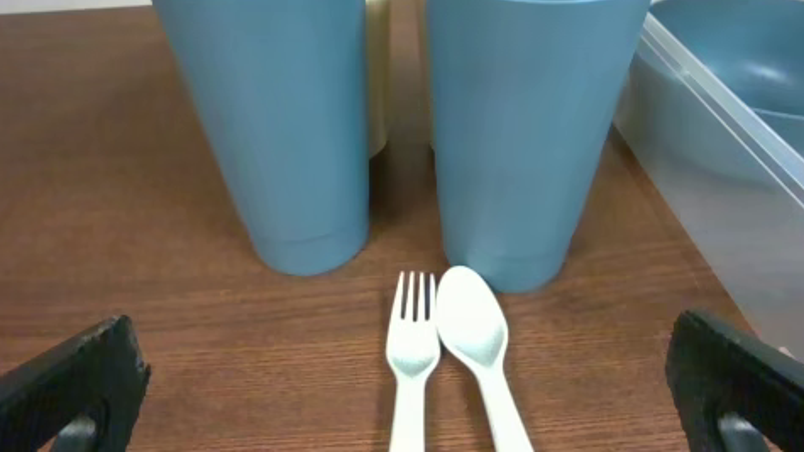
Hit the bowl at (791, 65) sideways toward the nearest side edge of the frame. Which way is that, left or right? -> Right.
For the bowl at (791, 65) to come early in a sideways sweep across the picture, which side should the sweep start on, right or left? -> Right.
